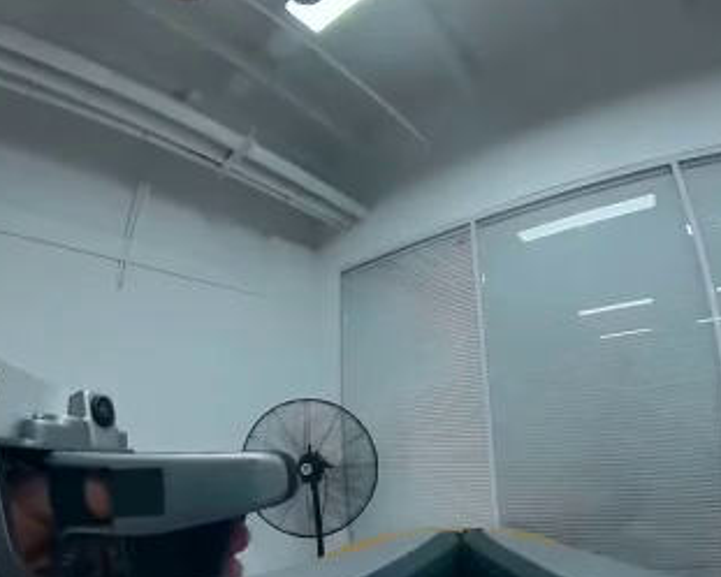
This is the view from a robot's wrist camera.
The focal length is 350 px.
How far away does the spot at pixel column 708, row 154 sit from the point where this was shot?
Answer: 107.3 cm
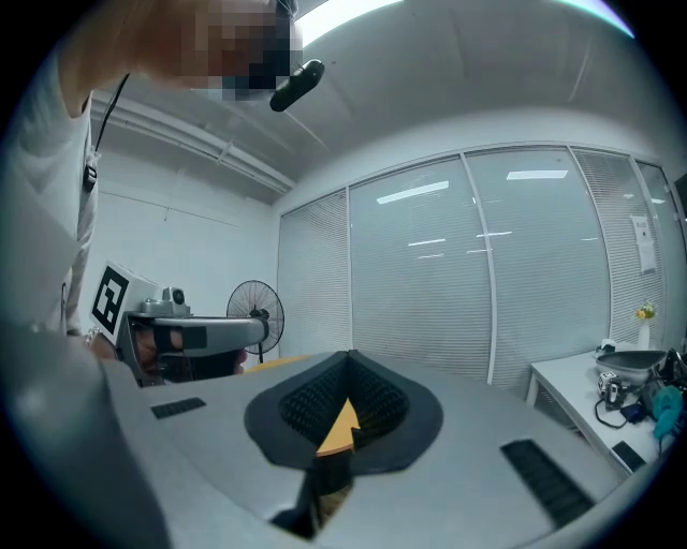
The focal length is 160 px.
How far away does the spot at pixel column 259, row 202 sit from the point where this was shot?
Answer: 203.1 cm
